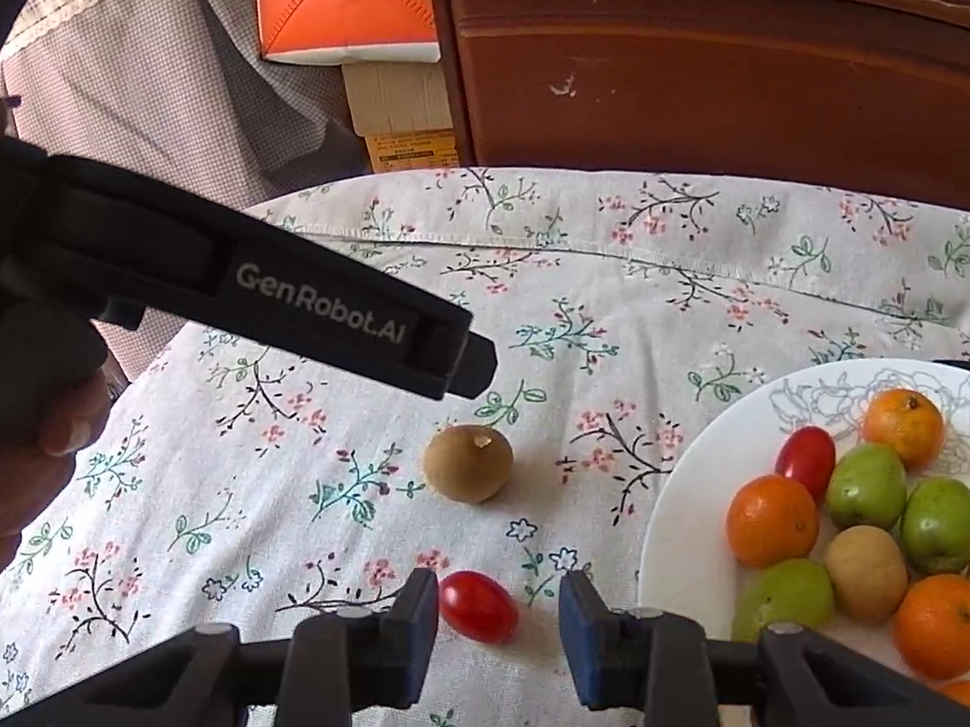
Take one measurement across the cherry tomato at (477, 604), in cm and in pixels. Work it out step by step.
Actual size ~ 1.9 cm
Edges: (458, 632), (494, 581)
Size in pixels = sqrt((494 - 458)**2 + (632 - 581)**2) = 62 px
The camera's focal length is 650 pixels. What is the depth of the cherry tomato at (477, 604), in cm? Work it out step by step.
Depth = focal length * actual size / size in pixels = 650 * 1.9 / 62 = 19.9 cm
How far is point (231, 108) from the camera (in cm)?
44.9
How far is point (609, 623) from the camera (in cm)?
10.2
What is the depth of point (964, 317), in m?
0.270
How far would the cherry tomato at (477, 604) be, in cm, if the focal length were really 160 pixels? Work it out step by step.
Depth = focal length * actual size / size in pixels = 160 * 1.9 / 62 = 4.9 cm
